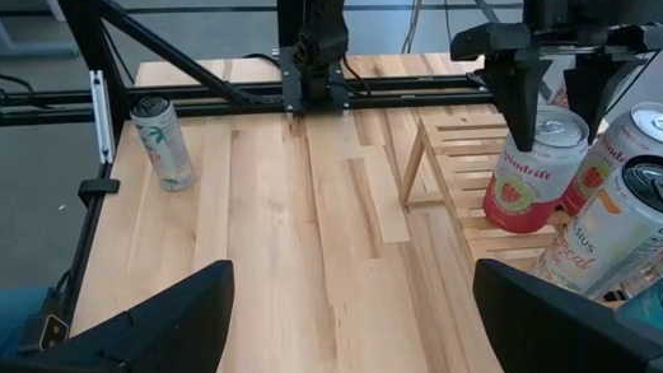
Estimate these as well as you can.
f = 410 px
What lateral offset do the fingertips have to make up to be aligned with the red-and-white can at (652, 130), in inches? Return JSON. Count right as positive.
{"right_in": 11.1}
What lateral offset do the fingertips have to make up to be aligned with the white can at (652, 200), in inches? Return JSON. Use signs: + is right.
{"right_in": 8.0}
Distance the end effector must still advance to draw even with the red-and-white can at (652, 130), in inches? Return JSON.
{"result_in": 10.3}
